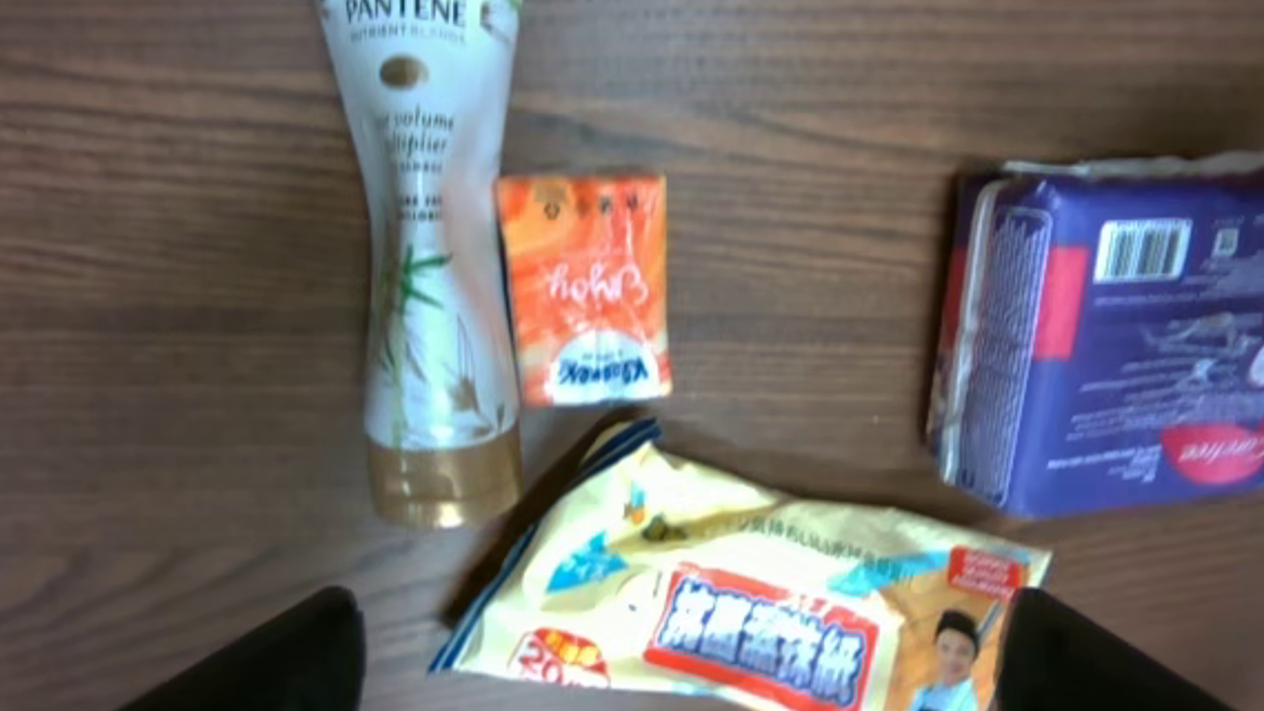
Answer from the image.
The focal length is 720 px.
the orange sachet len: 73mm.
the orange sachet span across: 49mm.
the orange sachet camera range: 225mm.
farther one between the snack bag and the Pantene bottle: The snack bag.
